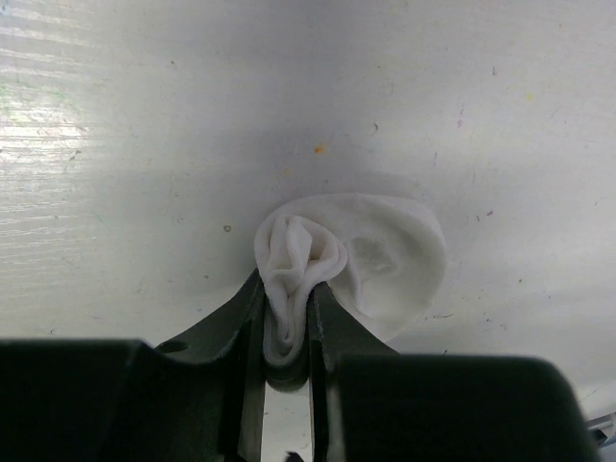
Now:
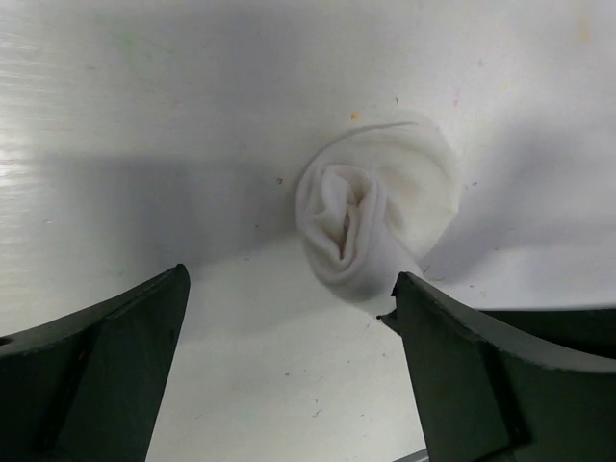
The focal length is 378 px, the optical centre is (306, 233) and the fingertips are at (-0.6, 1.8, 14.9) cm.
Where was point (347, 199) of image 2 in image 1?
[307, 258]
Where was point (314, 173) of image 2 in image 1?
[274, 222]
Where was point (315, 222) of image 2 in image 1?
[276, 279]
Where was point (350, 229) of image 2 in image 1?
[296, 296]
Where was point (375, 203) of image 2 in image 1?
[328, 269]
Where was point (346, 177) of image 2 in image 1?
[311, 233]
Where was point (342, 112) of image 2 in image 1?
[301, 145]
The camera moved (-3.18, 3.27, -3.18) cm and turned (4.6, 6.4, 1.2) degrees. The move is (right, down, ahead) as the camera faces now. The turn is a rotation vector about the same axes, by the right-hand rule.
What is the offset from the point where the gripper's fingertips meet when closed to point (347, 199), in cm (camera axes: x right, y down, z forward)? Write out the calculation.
In image 1: (307, 258)
Lens distortion: small
Without the rotation = (307, 258) rotated by (-4.6, -6.4, -1.2) degrees = (265, 289)
Parallax in y = 289 - 199 = 90 px
Pixels from centre = 289 - 233 = 56 px
Depth = (focal length * move down - pixels from centre * move ahead) / parallax = (378 * 3.27 - 56 * (-3.18)) / 90 = (1236.06 - (-178.08)) / 90 = 1414.14 / 90 = 15.7 cm
Right of the camera = (x - centre x) * depth / focal length = (347 - 306) * 15.7 / 378 = 1.7 cm
Down from the camera = (y - centre y) * depth / focal length = (199 - 233) * 15.7 / 378 = -1.4 cm
From the fingertips = (right, down, depth) - fingertips = (1.7, -1.4, 15.7) - (-0.6, 1.8, 14.9) = (2.3, -3.2, 0.8) cm
Is that point where the fingertips would close? no
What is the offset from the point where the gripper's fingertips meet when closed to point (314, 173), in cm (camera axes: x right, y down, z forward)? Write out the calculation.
In image 1: (274, 222)
Lens distortion: small
Without the rotation = (274, 222) rotated by (-4.6, -6.4, -1.2) degrees = (231, 254)
Parallax in x = 231 - 314 = -83 px
Pixels from centre = 231 - 306 = -75 px
Depth = (focal length * move right - pixels from centre * move ahead) / parallax = (378 * (-3.18) - (-75) * (-3.18)) / (-83) = (-1202.04 - 238.5) / (-83) = -1440.54 / (-83) = 17.4 cm
Right of the camera = (x - centre x) * depth / focal length = (314 - 306) * 17.4 / 378 = 0.4 cm
Down from the camera = (y - centre y) * depth / focal length = (173 - 233) * 17.4 / 378 = -2.8 cm
From the fingertips = (right, down, depth) - fingertips = (0.4, -2.8, 17.4) - (-0.6, 1.8, 14.9) = (1.0, -4.6, 2.5) cm
Is that point where the fingertips would close? no
